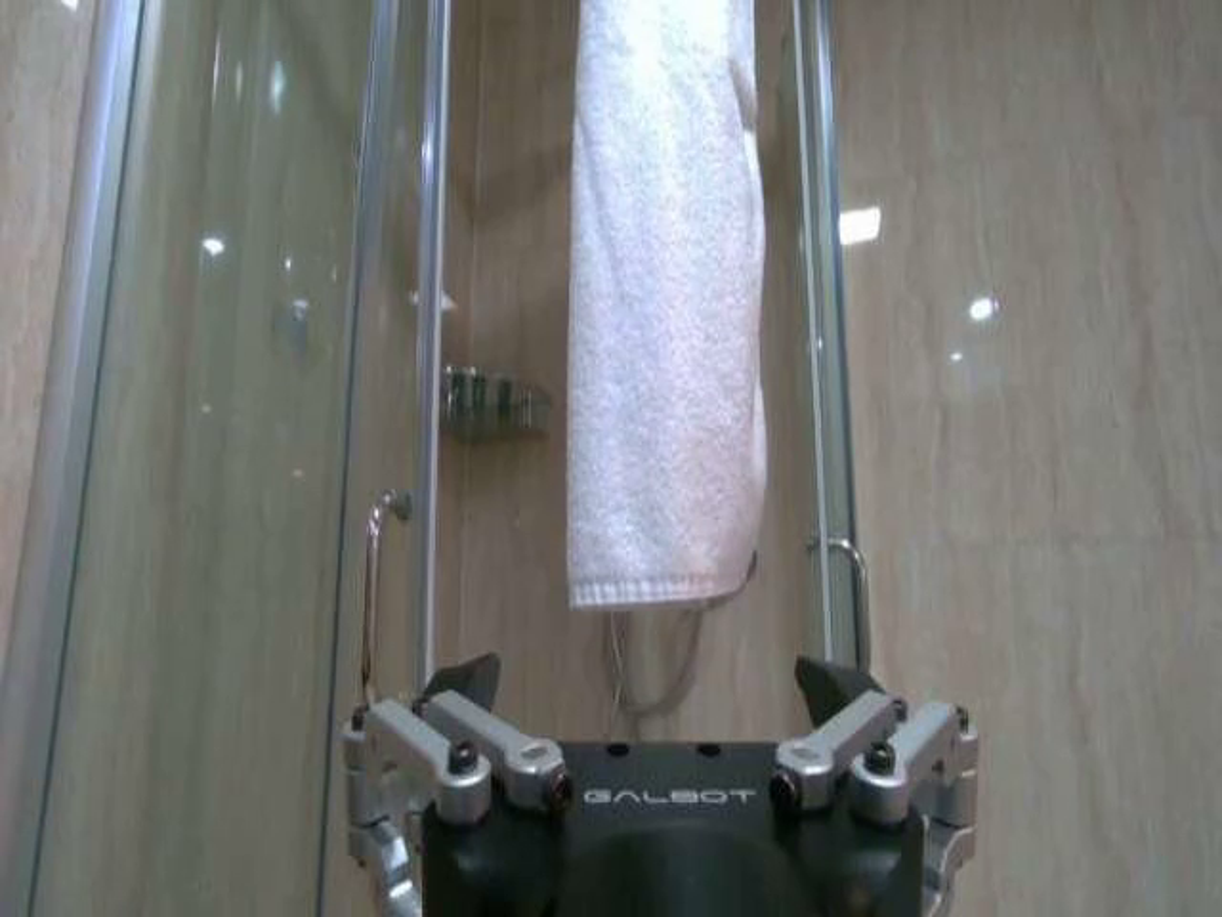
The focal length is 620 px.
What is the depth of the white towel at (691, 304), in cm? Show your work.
Physical size ≈ 15.7 cm
Edges: (571, 304), (758, 304)
Apparent size = 758 - 571 = 187 px
Depth = focal length * physical size / apparent size = 620 * 15.7 / 187 = 52.1 cm
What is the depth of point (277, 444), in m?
0.55
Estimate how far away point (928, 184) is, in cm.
122.2
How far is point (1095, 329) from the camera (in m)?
1.09
